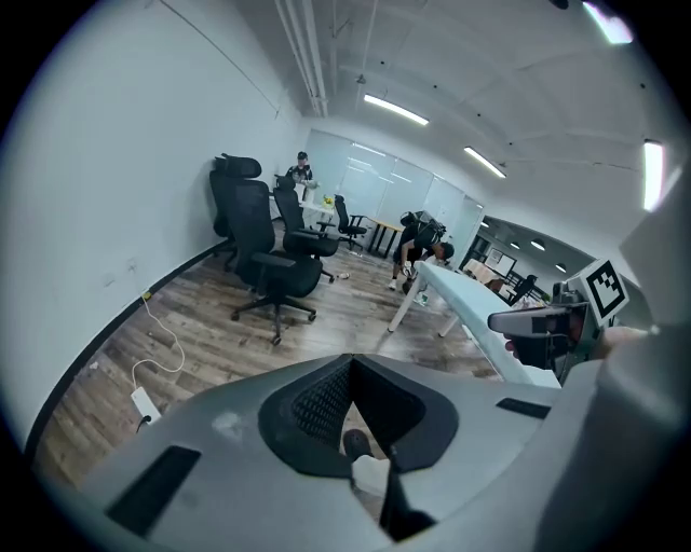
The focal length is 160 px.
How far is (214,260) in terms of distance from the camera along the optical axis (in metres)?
1.585

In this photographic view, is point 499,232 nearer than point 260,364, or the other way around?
point 260,364

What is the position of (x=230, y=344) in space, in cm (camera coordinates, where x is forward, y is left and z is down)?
(90.0, 78.7, 45.6)

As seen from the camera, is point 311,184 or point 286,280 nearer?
point 286,280

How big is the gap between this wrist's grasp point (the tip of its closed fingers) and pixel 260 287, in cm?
92.2

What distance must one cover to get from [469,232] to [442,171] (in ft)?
6.825

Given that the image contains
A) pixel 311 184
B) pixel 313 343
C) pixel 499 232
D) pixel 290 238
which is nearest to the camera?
pixel 313 343

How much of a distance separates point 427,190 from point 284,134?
11.117ft

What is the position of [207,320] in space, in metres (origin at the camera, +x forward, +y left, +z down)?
(0.961, 1.040, 0.330)

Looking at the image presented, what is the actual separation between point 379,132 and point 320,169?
5.267 ft

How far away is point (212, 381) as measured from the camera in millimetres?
658

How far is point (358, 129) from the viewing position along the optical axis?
2.885 metres

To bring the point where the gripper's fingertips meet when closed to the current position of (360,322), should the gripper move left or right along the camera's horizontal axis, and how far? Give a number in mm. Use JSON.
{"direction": "right", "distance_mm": 95}

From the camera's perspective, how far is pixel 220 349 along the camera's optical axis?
0.837m

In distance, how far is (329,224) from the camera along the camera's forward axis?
1.927m

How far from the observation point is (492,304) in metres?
0.920

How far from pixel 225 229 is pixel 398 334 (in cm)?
208.9

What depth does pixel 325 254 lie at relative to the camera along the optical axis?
1.607m

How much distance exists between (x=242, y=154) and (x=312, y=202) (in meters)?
1.099

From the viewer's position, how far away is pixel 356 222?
3.736 m

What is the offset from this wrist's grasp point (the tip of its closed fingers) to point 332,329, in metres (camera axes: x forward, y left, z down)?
(1.225, 0.153, 0.397)

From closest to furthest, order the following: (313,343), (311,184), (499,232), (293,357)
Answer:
(293,357)
(313,343)
(311,184)
(499,232)

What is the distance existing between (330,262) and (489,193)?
4.975 m

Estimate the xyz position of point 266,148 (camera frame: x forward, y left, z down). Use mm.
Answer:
(1955, 1264, -1955)

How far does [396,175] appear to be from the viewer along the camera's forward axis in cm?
339.7

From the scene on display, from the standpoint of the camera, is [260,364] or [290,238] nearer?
[260,364]

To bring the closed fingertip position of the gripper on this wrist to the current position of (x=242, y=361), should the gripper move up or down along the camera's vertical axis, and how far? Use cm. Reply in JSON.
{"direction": "down", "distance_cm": 48.0}
